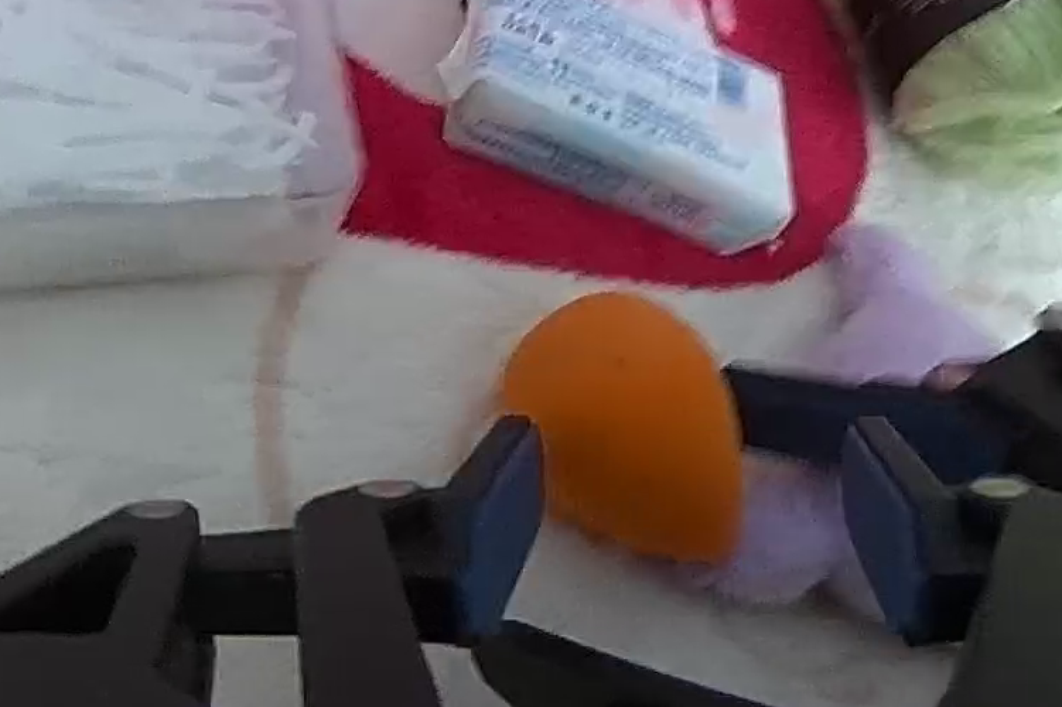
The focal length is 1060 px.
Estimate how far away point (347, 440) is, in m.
0.172
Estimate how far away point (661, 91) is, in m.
0.229
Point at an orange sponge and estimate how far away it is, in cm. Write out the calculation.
Position in the image: (622, 392)
Opposite edges: (572, 303), (689, 561)
Size in the image = √((689 - 572)² + (561 - 303)²) = 283 px
Actual size ≈ 5.1 cm
Distance from the camera = focal length · actual size / size in the image = 1060 · 5.1 / 283 = 19.1 cm
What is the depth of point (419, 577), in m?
0.096
